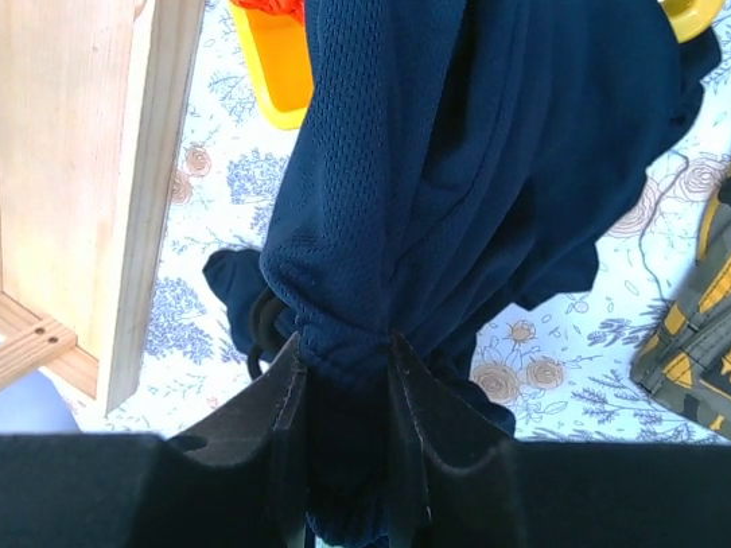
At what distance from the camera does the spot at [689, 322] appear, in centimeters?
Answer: 32.0 cm.
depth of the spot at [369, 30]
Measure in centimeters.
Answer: 11.2 cm.
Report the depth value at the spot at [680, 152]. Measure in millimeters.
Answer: 307 mm.
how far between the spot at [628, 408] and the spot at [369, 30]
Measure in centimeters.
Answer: 36.8 cm.
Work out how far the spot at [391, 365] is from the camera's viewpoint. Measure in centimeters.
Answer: 12.0 cm.
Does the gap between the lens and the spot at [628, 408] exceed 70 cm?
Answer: No.
